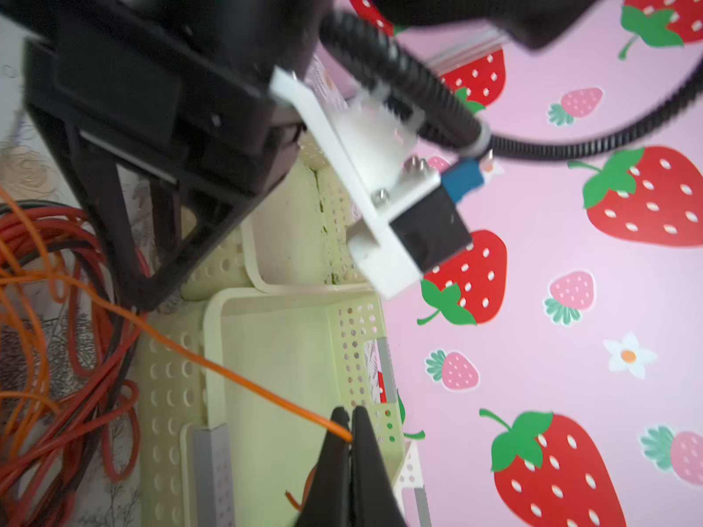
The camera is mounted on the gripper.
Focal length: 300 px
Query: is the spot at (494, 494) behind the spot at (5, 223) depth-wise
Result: yes
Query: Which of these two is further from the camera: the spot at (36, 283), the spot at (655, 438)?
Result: the spot at (655, 438)
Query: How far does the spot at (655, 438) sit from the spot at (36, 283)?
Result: 71.4 centimeters
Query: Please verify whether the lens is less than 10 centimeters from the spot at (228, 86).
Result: yes
